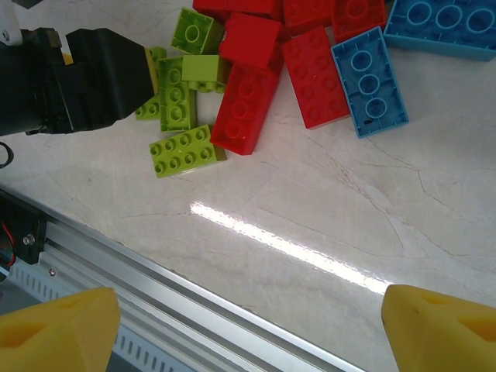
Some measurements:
The depth of the lime plate located at (181, 147) is 261 mm.
In this photo, of the blue brick located at (370, 81) and the metal rail located at (155, 287), the more distant one is the metal rail.
The lime plate located at (181, 147) has a width of 31 mm.
